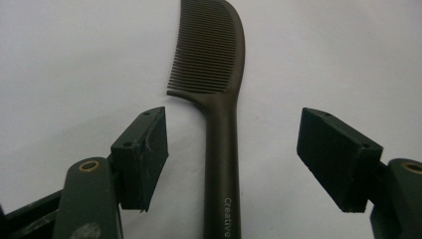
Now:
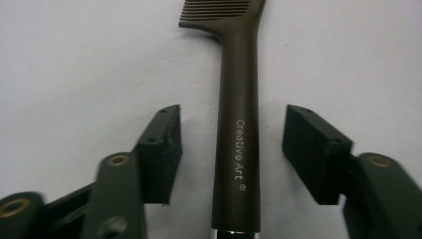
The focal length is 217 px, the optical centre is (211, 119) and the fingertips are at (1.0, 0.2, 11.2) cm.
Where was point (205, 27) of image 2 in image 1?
[191, 98]
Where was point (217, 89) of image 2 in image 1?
[201, 157]
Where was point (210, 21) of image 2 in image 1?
[196, 93]
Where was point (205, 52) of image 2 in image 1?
[190, 119]
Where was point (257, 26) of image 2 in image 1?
[236, 101]
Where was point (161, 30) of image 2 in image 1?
[148, 93]
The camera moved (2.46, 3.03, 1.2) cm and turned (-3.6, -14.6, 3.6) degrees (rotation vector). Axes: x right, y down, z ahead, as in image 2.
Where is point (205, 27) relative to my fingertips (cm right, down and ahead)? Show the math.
Same point in image 1: (191, 98)
Lens distortion: small
Without the rotation = (191, 98) rotated by (3.6, 14.6, -3.6) degrees = (245, 83)
Shift in y = 83 - 27 = 56 px
Pixels from centre = 83 - 119 = -36 px
Depth = (focal length * move down - pixels from centre * move ahead) / shift = (217 * 3.03 - (-36) * 1.2) / 56 = (657.51 - (-43.2)) / 56 = 700.71 / 56 = 12.5 cm
Right of the camera = (x - centre x) * depth / focal length = (205 - 211) * 12.5 / 217 = -0.3 cm
Down from the camera = (y - centre y) * depth / focal length = (27 - 119) * 12.5 / 217 = -5.3 cm
From the fingertips = (right, down, depth) - fingertips = (-0.3, -5.3, 12.5) - (1.0, 0.2, 11.2) = (-1.3, -5.5, 1.3) cm
Would closing now pinch that exact spot? no
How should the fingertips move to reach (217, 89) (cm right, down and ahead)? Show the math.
Same point in image 1: (201, 157)
Lens distortion: small
Without the rotation = (201, 157) rotated by (3.6, 14.6, -3.6) degrees = (259, 143)
Shift in y = 143 - 89 = 54 px
Pixels from centre = 143 - 119 = 24 px
Depth = (focal length * move down - pixels from centre * move ahead) / shift = (217 * 3.03 - 24 * 1.2) / 54 = (657.51 - 28.8) / 54 = 628.71 / 54 = 11.6 cm
Right of the camera = (x - centre x) * depth / focal length = (217 - 211) * 11.6 / 217 = 0.3 cm
Down from the camera = (y - centre y) * depth / focal length = (89 - 119) * 11.6 / 217 = -1.6 cm
From the fingertips = (right, down, depth) - fingertips = (0.3, -1.6, 11.6) - (1.0, 0.2, 11.2) = (-0.7, -1.8, 0.4) cm
Would closing now pinch that exact spot? maybe
